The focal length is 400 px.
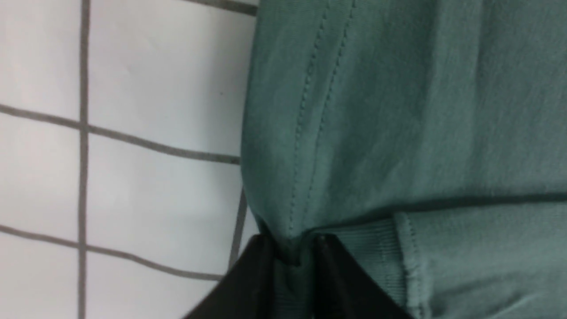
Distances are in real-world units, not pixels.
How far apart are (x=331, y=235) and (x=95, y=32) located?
3.27 inches

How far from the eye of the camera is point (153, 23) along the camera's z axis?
10.1 centimetres

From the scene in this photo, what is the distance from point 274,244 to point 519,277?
7.6cm

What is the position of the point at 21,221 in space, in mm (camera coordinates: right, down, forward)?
(-81, 17, 123)

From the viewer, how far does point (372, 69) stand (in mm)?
104

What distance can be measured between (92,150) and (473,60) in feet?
0.346

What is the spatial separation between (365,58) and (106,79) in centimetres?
6.8

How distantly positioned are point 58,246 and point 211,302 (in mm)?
73

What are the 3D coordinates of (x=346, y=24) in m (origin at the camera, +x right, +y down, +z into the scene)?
(0.015, -0.035, 0.100)

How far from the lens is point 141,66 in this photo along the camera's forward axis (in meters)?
0.105

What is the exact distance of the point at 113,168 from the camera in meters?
0.116

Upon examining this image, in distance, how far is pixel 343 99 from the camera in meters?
0.105

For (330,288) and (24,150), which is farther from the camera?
(24,150)

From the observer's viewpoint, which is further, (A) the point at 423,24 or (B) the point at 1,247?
(B) the point at 1,247

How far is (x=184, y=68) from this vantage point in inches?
4.13

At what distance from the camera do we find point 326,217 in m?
0.113

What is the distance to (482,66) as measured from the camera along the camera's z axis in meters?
0.102

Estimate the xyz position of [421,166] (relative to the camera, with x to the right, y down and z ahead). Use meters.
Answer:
(0.037, 0.001, 0.109)

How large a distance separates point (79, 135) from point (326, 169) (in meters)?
0.070

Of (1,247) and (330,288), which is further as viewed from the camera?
(1,247)

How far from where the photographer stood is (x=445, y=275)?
4.69 inches
